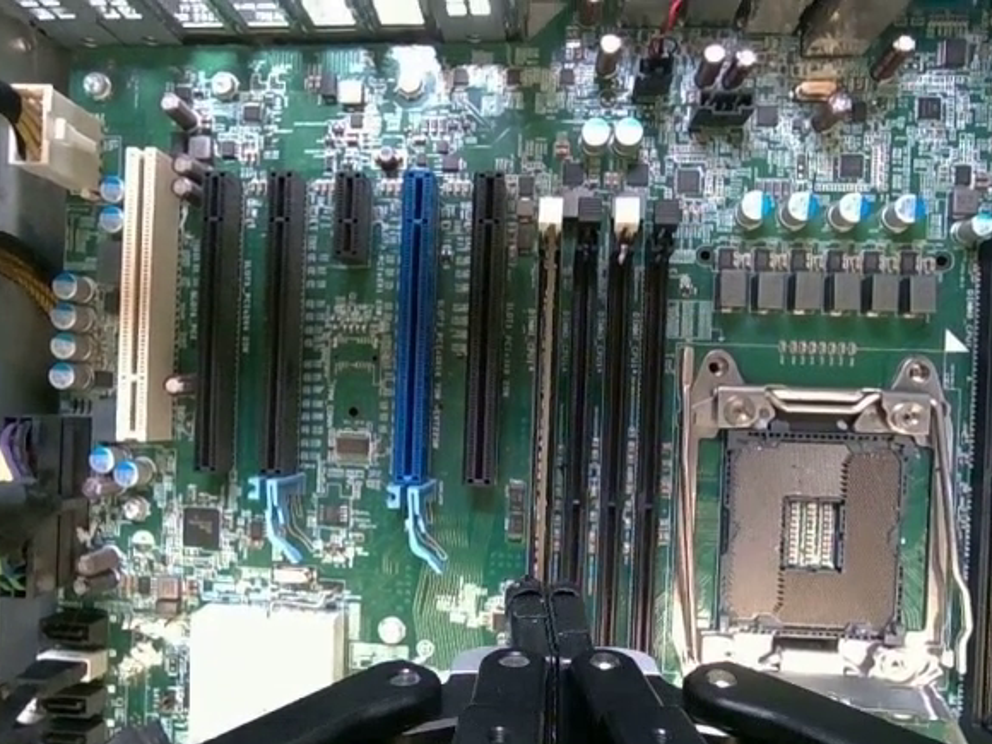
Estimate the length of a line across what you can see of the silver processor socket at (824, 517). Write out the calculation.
True span ~ 8.1 cm
Edges: (821, 674), (827, 388)
Apparent span = sqrt((827 - 821)**2 + (674 - 388)**2) = 286 px
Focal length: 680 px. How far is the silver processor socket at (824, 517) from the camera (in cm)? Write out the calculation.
Depth = focal length * true span / apparent span = 680 * 8.1 / 286 = 19.3 cm
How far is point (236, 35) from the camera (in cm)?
20.2
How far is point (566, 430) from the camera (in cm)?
19.6
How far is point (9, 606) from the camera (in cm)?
20.1
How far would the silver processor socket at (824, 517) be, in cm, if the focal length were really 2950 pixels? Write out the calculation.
Depth = focal length * true span / apparent span = 2950 * 8.1 / 286 = 83.5 cm
